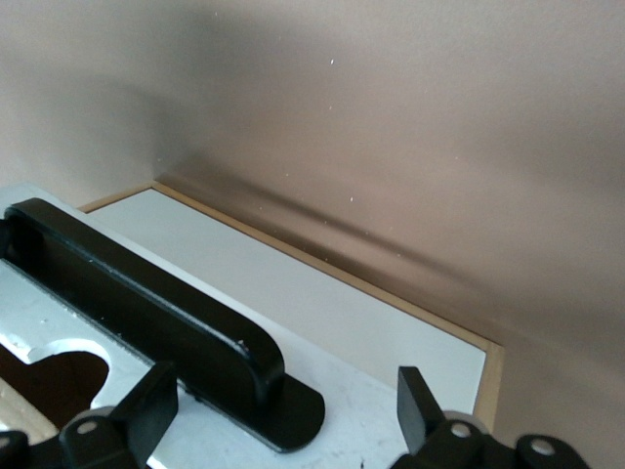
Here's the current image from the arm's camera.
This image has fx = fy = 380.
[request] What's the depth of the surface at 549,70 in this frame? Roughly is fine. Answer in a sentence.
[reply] Its depth is about 0.18 m.
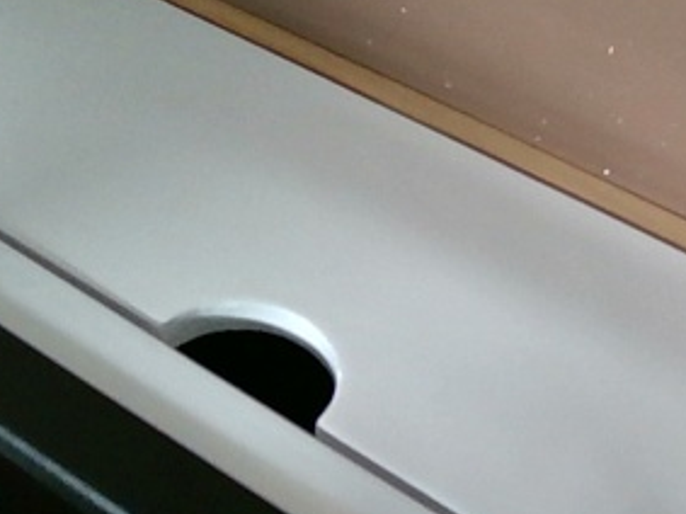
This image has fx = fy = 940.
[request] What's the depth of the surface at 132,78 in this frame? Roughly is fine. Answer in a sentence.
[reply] Its depth is about 0.26 m.
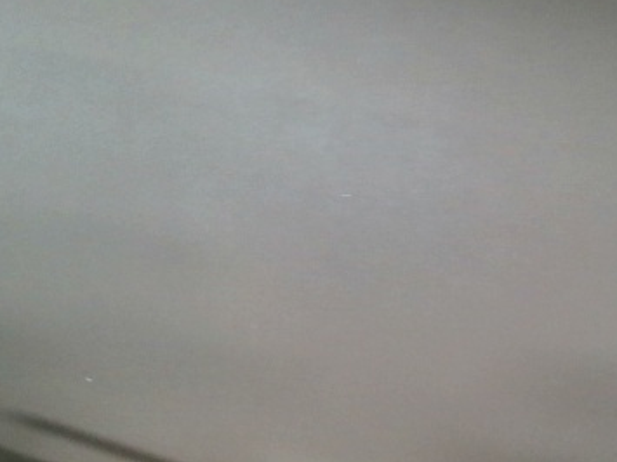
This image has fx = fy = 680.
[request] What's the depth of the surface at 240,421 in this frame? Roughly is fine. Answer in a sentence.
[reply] Its depth is about 0.43 m.
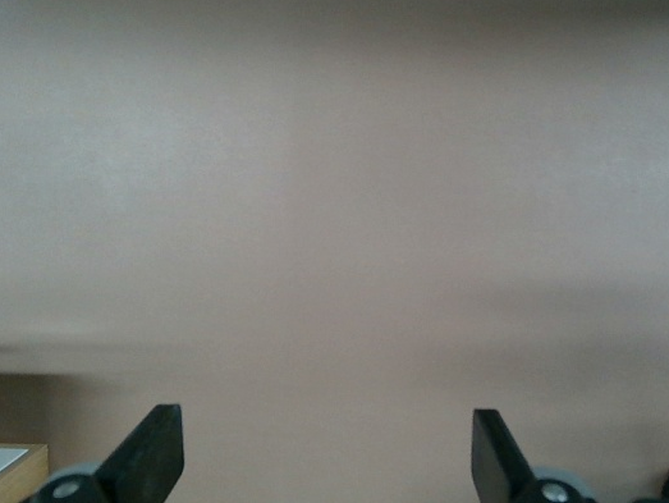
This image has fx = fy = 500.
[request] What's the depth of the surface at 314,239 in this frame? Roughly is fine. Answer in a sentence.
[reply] Its depth is about 0.54 m.
